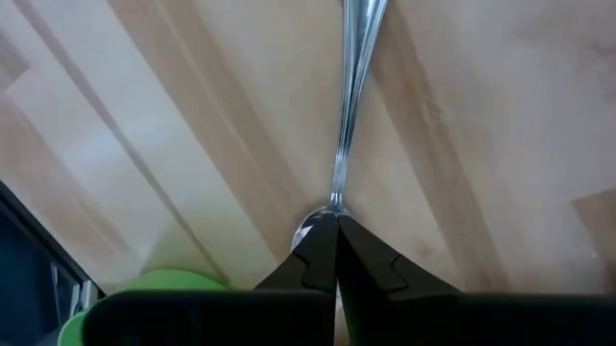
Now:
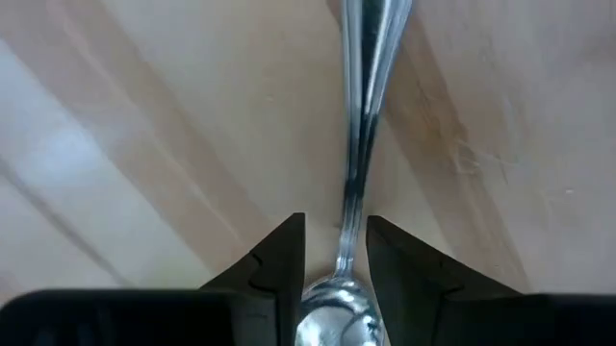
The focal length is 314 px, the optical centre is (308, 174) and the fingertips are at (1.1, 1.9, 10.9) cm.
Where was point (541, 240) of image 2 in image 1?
[491, 179]
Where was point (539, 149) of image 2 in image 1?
[488, 106]
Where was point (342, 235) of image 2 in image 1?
[336, 172]
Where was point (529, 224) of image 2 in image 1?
[482, 166]
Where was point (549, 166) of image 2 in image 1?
[496, 120]
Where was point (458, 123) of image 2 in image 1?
[427, 82]
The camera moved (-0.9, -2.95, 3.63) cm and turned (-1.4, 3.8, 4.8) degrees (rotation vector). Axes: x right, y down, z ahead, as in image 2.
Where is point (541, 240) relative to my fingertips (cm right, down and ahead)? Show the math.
Match in image 1: (491, 179)
Lens distortion: small
With the camera's turn undone = (491, 179) rotated by (1.4, -3.8, -4.8) degrees = (464, 157)
Shift in y = 157 - 240 = -83 px
Pixels from centre = 157 - 174 = -17 px
Depth = (focal length * move down - pixels from centre * move ahead) / shift = (314 * (-2.95) - (-17) * 3.63) / (-83) = (-926.3 - (-61.71)) / (-83) = -864.59 / (-83) = 10.4 cm
Right of the camera = (x - centre x) * depth / focal length = (541 - 308) * 10.4 / 314 = 7.7 cm
Down from the camera = (y - centre y) * depth / focal length = (240 - 174) * 10.4 / 314 = 2.2 cm
Offset = (right, down, depth) - fingertips = (7.7, 2.2, 10.4) - (1.1, 1.9, 10.9) = (6.6, 0.3, -0.5) cm
If I closed now, would that point be between the fingertips? no
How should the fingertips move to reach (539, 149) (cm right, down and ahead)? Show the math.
Match in image 1: (488, 106)
Lens distortion: small
With the camera's turn undone = (488, 106) rotated by (1.4, -3.8, -4.8) degrees = (456, 87)
Shift in x = 456 - 539 = -83 px
Pixels from centre = 456 - 308 = 148 px
Depth = (focal length * move right - pixels from centre * move ahead) / shift = (314 * (-0.9) - 148 * 3.63) / (-83) = (-282.6 - 537.24) / (-83) = -819.84 / (-83) = 9.9 cm
Right of the camera = (x - centre x) * depth / focal length = (539 - 308) * 9.9 / 314 = 7.3 cm
Down from the camera = (y - centre y) * depth / focal length = (149 - 174) * 9.9 / 314 = -0.8 cm
Offset = (right, down, depth) - fingertips = (7.3, -0.8, 9.9) - (1.1, 1.9, 10.9) = (6.2, -2.7, -1.0) cm
If I closed now, would that point be between the fingertips? no
